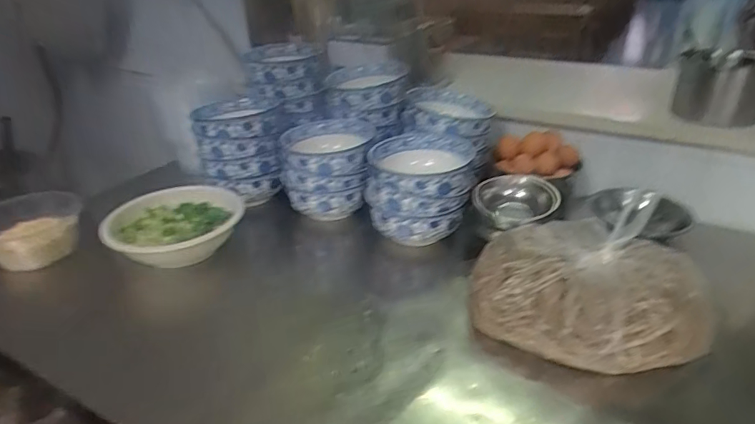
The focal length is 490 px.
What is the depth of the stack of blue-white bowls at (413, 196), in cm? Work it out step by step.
Endpoints: (420, 131), (420, 246)
Actual size ≈ 19.3 cm
Size in pixels = 246 − 131 = 115 px
Distance = focal length × actual size / size in pixels = 490 × 19.3 / 115 = 82.2 cm
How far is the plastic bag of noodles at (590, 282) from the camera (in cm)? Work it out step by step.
Endpoints: (467, 302), (712, 302)
Actual size ≈ 31.6 cm
Size in pixels = 712 − 467 = 245 px
Distance = focal length × actual size / size in pixels = 490 × 31.6 / 245 = 63.2 cm
